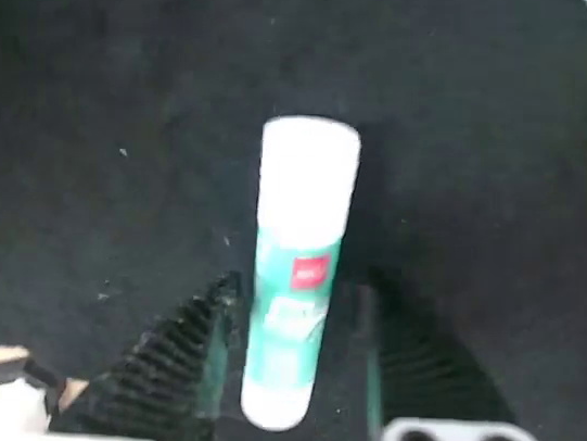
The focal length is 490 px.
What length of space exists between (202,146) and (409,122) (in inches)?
1.93

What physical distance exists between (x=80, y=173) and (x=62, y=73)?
0.03 metres

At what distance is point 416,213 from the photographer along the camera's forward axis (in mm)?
123

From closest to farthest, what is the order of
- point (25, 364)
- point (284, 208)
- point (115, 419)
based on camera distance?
point (115, 419) < point (284, 208) < point (25, 364)

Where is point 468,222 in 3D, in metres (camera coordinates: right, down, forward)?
(0.044, 0.000, 0.123)

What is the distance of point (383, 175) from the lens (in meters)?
0.12

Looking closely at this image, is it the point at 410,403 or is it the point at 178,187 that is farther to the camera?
the point at 178,187

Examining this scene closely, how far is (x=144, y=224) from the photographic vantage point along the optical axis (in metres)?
0.13

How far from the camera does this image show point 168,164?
12.2 cm

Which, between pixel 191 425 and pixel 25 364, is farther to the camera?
pixel 25 364

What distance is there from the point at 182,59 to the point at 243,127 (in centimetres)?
2.0

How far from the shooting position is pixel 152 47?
10.8cm

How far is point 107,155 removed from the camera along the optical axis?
0.402 ft

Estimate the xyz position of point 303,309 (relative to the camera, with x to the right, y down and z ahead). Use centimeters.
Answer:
(0.2, 2.2, 12.1)

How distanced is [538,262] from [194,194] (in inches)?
3.56

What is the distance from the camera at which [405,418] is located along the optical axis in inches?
3.38

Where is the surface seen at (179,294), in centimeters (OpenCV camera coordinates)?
(-3.3, 2.2, 14.3)

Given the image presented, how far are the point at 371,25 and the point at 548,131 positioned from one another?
0.05m

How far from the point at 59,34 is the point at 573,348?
0.513ft

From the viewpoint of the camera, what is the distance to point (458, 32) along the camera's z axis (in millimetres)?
101

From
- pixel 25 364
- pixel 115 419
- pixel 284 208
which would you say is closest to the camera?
pixel 115 419

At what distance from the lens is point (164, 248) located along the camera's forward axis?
5.32 inches

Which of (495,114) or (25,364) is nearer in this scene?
(495,114)
